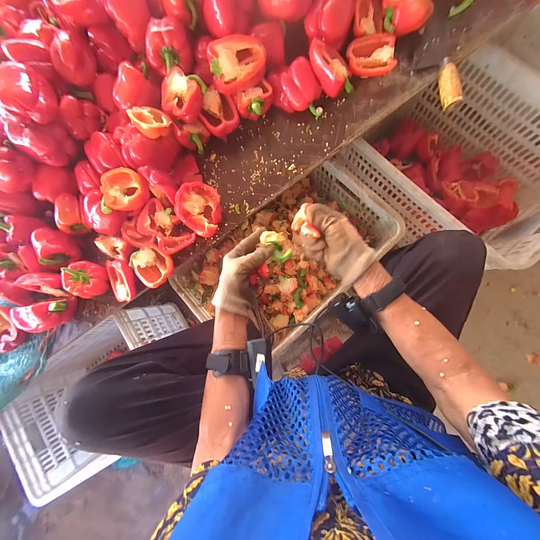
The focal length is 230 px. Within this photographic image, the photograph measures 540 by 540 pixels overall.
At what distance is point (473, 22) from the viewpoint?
17.76 inches

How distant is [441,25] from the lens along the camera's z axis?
46.4cm

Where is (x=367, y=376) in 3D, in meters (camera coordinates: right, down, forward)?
(0.171, 0.187, 0.403)

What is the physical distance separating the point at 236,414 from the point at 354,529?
0.657 ft

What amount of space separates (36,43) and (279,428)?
0.852m

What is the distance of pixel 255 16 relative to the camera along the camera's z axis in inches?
19.13

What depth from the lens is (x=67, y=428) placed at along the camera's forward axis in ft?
0.898

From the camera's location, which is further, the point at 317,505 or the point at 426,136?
the point at 426,136

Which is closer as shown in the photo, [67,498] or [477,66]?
[477,66]

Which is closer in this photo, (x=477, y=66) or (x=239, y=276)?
(x=239, y=276)

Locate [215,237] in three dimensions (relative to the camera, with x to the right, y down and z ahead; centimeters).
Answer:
(-12.4, -7.5, 52.6)

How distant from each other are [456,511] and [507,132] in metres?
0.832

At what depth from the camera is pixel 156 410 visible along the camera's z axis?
34.4cm

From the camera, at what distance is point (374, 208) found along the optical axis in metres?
0.567

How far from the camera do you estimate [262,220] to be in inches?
25.80

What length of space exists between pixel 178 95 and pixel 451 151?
2.558 ft

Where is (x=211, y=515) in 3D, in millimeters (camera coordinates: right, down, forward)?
(-44, 183, 172)

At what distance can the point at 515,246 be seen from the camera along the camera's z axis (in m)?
0.537

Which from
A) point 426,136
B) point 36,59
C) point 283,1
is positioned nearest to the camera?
point 283,1

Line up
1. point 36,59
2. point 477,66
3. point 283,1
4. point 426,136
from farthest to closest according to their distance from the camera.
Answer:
point 426,136 > point 477,66 > point 36,59 > point 283,1

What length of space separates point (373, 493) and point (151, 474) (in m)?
1.083

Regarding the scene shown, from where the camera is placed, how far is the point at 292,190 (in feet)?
2.405

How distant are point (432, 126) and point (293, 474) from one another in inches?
37.64
